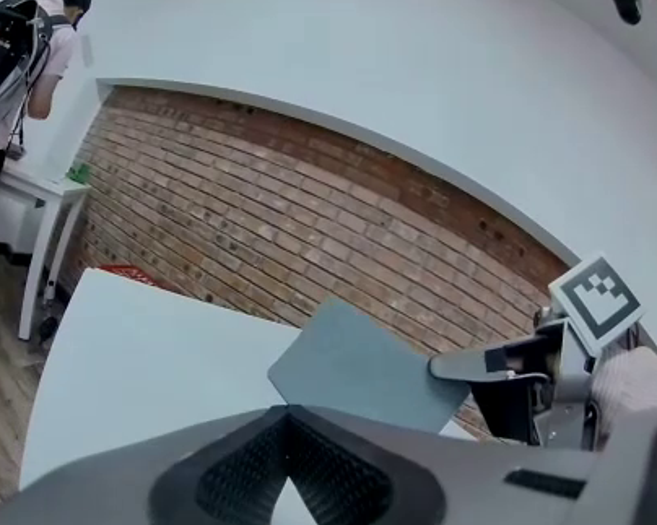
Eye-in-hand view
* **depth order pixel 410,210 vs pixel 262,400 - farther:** Pixel 410,210
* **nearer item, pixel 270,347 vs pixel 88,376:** Pixel 88,376
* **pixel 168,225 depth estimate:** 96.0 cm
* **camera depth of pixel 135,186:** 99.7 cm
